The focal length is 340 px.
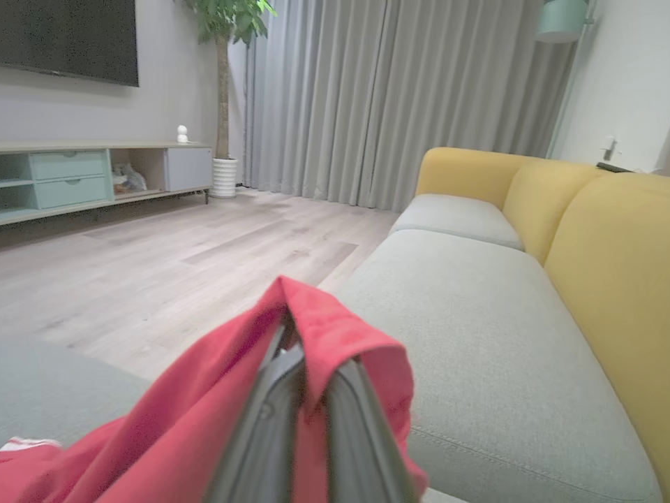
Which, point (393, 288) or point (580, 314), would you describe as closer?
point (393, 288)

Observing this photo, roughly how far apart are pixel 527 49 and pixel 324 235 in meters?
2.251

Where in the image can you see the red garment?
(197, 420)

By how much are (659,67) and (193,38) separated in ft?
10.064

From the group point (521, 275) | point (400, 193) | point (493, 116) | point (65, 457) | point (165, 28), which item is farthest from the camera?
point (400, 193)

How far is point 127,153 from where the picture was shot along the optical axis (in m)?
2.494

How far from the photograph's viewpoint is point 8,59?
5.355 ft

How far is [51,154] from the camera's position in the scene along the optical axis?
1703 mm

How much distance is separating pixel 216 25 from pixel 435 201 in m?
2.360

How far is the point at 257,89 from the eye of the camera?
3665 mm

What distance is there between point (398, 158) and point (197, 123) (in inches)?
74.52

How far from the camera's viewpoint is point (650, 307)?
0.647 metres

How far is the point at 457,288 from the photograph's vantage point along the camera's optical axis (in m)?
0.860

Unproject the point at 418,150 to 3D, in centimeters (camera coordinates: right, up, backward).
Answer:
(77.0, 93.3, -335.7)

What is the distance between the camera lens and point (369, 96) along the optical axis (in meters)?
3.369

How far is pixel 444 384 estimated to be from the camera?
513 millimetres

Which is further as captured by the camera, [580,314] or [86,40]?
[86,40]

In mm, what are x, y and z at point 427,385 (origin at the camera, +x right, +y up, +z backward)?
(137, -199, -508)
